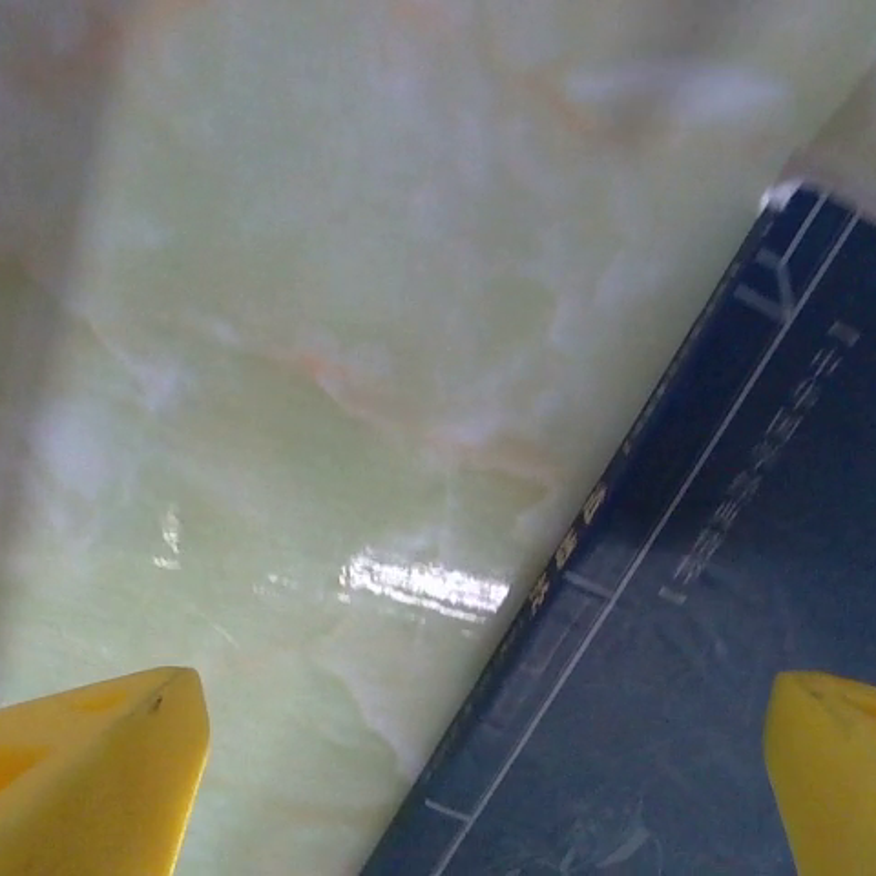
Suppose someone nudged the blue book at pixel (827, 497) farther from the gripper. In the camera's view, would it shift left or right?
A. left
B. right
B
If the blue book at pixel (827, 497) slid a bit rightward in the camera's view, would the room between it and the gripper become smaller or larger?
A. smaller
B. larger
B
